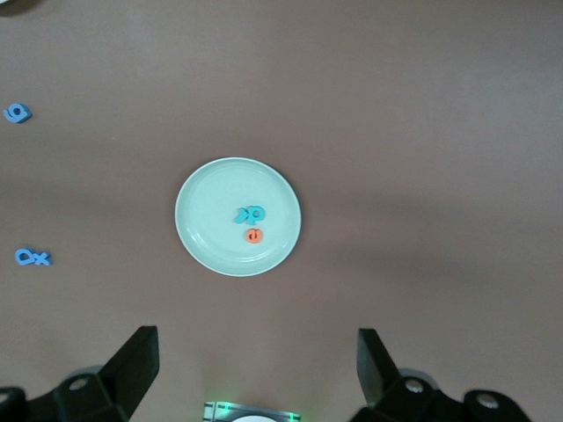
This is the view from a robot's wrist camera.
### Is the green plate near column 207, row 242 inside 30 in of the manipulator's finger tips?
Yes

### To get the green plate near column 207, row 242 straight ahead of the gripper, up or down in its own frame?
Down

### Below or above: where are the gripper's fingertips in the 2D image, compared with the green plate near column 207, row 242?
Below

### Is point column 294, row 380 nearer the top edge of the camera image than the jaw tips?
No

